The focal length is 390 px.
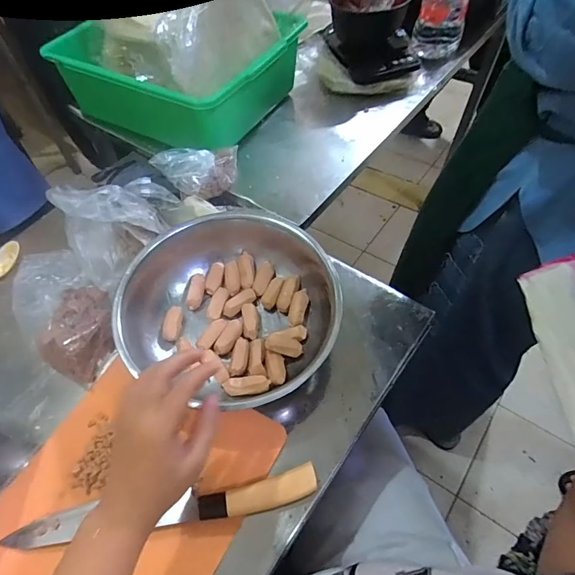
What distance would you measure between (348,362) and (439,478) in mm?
766

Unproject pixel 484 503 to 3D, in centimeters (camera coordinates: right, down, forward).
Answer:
(51.7, 57.5, 106.4)

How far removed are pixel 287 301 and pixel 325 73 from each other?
496 millimetres

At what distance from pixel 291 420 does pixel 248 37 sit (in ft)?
1.919

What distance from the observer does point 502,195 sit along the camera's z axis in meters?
0.512

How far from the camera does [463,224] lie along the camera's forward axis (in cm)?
60.7

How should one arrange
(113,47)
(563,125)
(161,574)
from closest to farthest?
(161,574)
(563,125)
(113,47)

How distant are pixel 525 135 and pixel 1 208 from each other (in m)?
1.136

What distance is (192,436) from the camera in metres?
0.304

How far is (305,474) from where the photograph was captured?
0.399 m

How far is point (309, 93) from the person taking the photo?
2.567 ft

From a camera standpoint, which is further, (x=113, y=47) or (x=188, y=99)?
(x=113, y=47)

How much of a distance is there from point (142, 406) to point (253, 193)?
427mm

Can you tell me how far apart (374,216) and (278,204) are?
3.628 ft

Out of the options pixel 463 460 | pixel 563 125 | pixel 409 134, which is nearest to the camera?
pixel 563 125

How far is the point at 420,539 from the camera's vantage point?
488 mm

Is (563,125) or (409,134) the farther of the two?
(409,134)

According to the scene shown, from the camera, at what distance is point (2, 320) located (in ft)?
1.740

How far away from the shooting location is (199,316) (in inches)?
20.88

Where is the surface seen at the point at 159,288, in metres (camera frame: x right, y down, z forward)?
(-0.174, 0.001, 0.518)

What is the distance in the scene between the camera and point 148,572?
357 mm

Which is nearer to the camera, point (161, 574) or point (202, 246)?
point (161, 574)

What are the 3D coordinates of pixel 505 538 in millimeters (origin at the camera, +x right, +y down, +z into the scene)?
(526, 611, 976)
